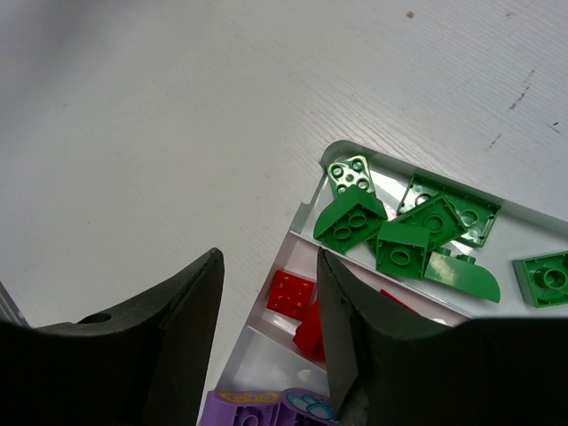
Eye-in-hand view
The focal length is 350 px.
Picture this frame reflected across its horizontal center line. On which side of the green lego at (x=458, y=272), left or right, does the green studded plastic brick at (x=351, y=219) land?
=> Left
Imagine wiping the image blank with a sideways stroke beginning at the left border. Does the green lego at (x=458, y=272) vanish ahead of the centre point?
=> No
